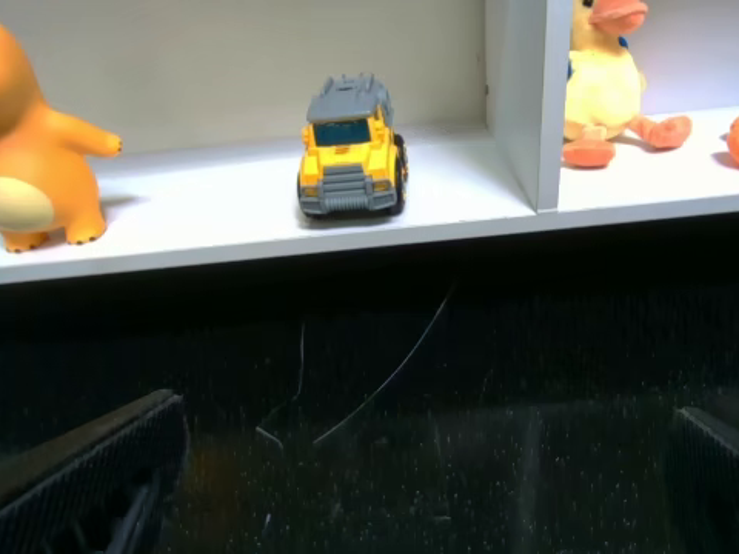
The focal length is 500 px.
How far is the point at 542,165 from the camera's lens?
10.61 inches

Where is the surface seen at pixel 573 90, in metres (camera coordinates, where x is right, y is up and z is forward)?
(0.140, 0.128, 0.334)

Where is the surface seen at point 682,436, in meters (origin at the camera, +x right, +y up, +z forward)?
(0.058, -0.029, 0.088)

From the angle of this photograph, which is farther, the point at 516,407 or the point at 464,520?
the point at 516,407

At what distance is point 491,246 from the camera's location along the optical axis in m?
0.43

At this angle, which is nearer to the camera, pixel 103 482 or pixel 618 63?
pixel 103 482

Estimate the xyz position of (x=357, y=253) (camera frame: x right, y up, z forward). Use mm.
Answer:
(-10, 22, 456)

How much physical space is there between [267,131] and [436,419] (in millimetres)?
307

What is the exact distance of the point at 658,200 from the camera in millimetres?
280

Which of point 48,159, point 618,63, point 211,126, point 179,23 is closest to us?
point 48,159

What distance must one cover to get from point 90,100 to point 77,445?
0.46m

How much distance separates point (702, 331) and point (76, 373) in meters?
0.43

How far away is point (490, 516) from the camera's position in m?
0.23

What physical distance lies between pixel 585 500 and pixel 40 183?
1.124 feet

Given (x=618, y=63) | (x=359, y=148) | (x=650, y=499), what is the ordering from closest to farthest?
(x=650, y=499)
(x=359, y=148)
(x=618, y=63)

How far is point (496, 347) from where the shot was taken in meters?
0.33

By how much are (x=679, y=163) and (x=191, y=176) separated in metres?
0.36

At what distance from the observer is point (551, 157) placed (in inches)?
10.54

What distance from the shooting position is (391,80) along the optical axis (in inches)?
16.96

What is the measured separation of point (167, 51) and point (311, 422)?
33.2 centimetres

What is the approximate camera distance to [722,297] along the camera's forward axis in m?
0.33

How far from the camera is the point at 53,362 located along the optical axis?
0.39m

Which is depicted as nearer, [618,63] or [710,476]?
[710,476]
